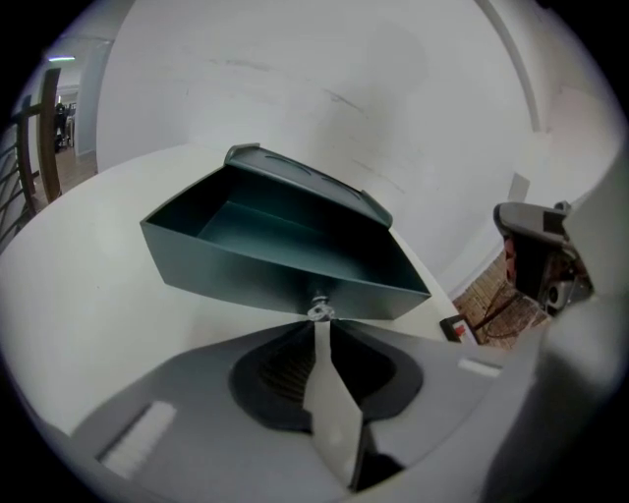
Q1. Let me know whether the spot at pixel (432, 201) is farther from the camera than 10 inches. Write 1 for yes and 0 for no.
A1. 1

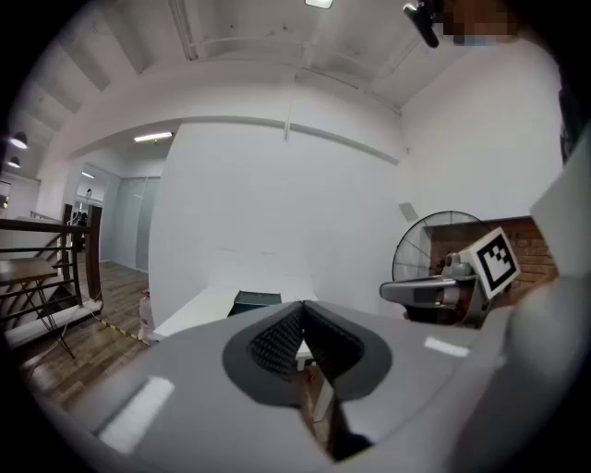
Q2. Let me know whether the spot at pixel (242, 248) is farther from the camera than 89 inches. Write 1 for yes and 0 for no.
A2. 0

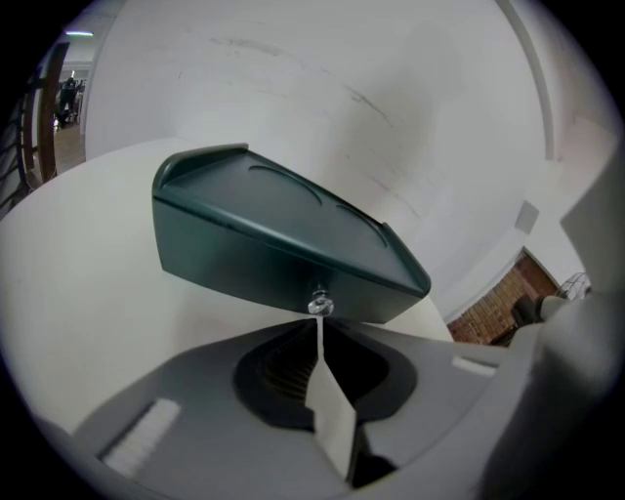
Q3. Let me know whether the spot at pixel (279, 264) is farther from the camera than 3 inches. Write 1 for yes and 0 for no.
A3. 1

